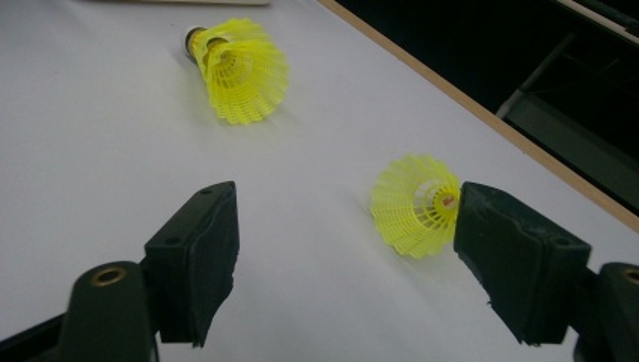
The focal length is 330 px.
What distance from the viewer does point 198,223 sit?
0.073 m

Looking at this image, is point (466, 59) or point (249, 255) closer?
point (249, 255)

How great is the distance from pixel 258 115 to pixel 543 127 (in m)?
1.599

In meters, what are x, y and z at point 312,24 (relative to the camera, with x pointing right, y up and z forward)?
(-0.008, 0.207, 0.435)

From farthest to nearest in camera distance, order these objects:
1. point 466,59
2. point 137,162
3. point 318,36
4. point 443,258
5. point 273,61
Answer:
point 466,59 → point 318,36 → point 273,61 → point 443,258 → point 137,162

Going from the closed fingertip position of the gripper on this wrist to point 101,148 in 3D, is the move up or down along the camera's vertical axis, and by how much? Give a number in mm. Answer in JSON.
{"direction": "up", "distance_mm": 26}

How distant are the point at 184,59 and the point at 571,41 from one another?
1.547 meters

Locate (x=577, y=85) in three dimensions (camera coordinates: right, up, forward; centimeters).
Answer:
(107.6, 39.7, 135.0)

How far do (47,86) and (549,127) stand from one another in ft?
5.656

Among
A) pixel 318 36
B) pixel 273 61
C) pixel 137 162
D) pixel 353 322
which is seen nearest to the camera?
pixel 353 322

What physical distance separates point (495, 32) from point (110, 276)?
1.735m

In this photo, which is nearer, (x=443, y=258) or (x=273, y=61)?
(x=443, y=258)

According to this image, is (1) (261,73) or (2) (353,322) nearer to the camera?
(2) (353,322)

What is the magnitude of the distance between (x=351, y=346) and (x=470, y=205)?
11.3cm

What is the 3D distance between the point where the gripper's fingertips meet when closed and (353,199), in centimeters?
12.9

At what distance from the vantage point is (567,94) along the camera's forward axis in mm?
1384

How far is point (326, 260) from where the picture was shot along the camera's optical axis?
0.198 metres

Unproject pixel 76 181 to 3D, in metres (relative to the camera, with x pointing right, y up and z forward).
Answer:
(-0.134, -0.001, 0.179)

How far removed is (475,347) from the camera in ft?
0.628

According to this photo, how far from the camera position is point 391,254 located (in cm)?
21.8

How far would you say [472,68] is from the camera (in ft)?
5.122

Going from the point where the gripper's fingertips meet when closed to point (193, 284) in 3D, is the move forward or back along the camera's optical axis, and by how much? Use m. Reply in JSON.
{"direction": "back", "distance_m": 0.046}

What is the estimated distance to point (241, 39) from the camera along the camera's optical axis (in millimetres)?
247

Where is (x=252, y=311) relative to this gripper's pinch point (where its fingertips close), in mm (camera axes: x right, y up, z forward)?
(-42, -59, 52)

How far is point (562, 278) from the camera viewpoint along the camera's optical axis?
67mm

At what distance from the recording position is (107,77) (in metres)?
0.241

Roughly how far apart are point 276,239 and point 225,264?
112mm
